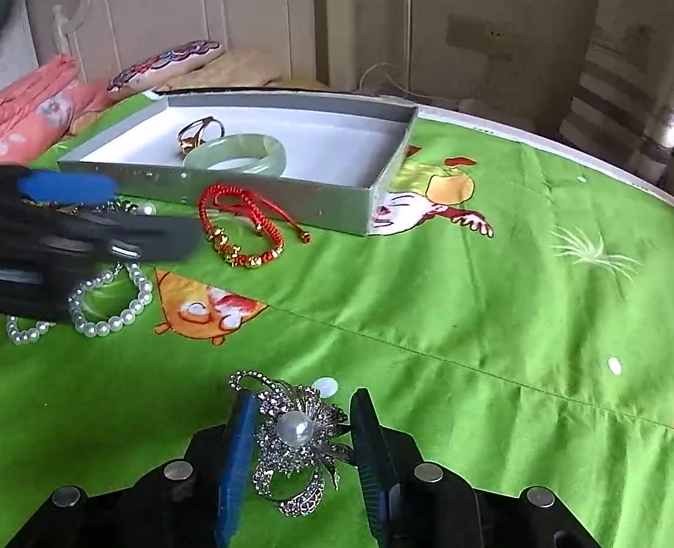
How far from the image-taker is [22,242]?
75 millimetres

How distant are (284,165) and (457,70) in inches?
35.12

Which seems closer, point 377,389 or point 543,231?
point 377,389

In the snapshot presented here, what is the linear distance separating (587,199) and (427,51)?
837mm

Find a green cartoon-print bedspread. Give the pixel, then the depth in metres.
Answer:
[512, 333], 0.163 metres

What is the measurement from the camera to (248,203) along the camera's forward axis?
8.52 inches

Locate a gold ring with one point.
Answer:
(197, 134)

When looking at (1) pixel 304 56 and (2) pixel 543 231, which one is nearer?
(2) pixel 543 231

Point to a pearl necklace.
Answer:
[111, 297]

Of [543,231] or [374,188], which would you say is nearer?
[374,188]

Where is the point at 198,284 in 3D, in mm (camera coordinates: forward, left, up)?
(187, 72, -5)

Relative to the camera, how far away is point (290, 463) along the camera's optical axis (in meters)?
0.107

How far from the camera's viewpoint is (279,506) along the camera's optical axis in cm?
10.6

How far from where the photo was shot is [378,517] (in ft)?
0.218

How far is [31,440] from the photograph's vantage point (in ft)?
0.373

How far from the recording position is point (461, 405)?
0.446 ft

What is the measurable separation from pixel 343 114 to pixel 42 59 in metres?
2.277

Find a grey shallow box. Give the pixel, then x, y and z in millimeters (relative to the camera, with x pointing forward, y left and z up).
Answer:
(342, 199), at (207, -3, 41)

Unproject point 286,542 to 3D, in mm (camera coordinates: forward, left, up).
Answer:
(99, 15, -87)

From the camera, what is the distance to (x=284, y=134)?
33.0cm

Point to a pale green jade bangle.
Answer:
[239, 154]

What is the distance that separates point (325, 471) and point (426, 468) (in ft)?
0.163
